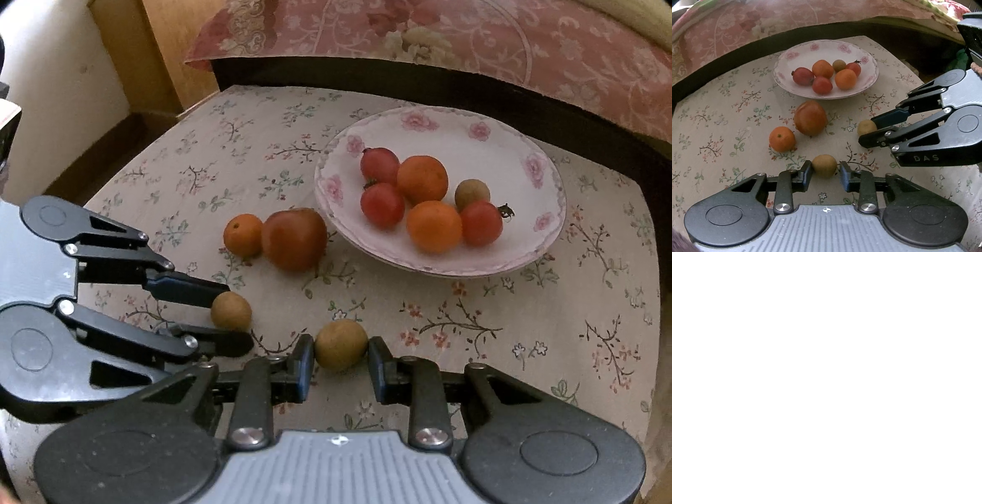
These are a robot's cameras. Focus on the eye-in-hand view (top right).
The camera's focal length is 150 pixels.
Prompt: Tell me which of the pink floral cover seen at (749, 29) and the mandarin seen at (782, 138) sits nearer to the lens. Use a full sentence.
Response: Comparing the pink floral cover seen at (749, 29) and the mandarin seen at (782, 138), the smaller distance from the camera belongs to the mandarin.

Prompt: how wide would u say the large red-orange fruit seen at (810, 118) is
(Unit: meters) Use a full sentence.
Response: The estimated width of the large red-orange fruit seen at (810, 118) is 0.042 meters.

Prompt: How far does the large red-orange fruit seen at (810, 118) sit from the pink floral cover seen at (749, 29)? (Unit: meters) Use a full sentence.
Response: The estimated distance from the large red-orange fruit seen at (810, 118) to the pink floral cover seen at (749, 29) is 0.262 meters.

